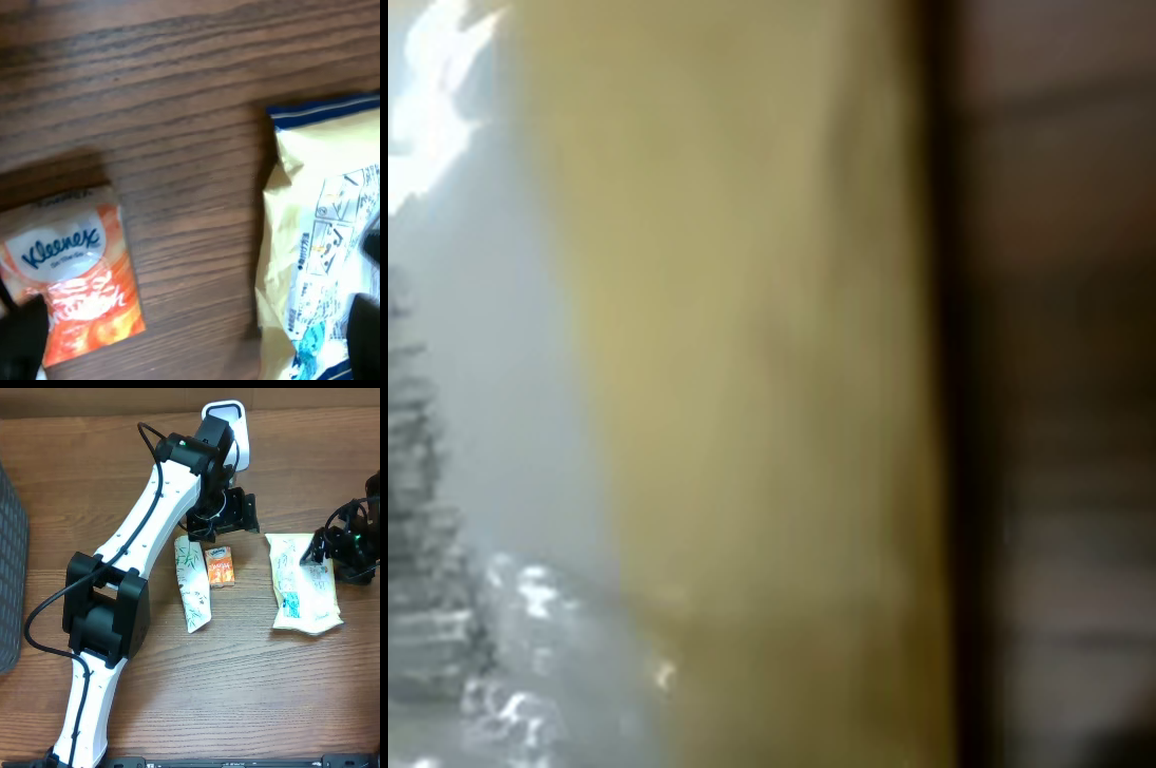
<question>What depth would a depth sensor at the camera report for the surface at x=578, y=753 (centimeters)?</question>
<answer>7.8 centimeters.</answer>
<question>Now find how far the surface at x=593, y=309 is from the surface at x=534, y=458. (in centimeters)</question>
<answer>0.9 centimeters.</answer>
<question>Compute the depth of the surface at x=1082, y=358 in camera coordinates. (in centimeters)</question>
<answer>7.9 centimeters.</answer>
<question>Tell me how far into the scene the surface at x=821, y=461 sits, measured from the camera. (in centimeters)</question>
<answer>7.5 centimeters.</answer>
<question>Estimate the true distance between the surface at x=1082, y=358 and the surface at x=821, y=461. (in centimeters)</question>
<answer>1.6 centimeters.</answer>
